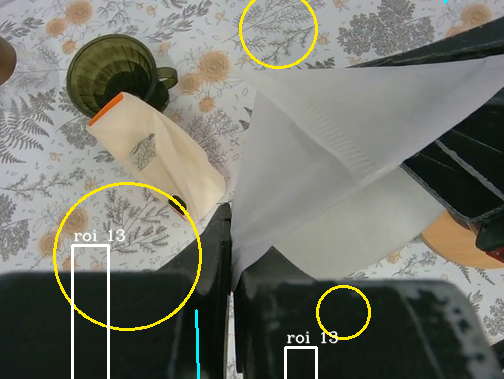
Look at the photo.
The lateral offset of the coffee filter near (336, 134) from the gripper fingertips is 3.5 cm to the right.
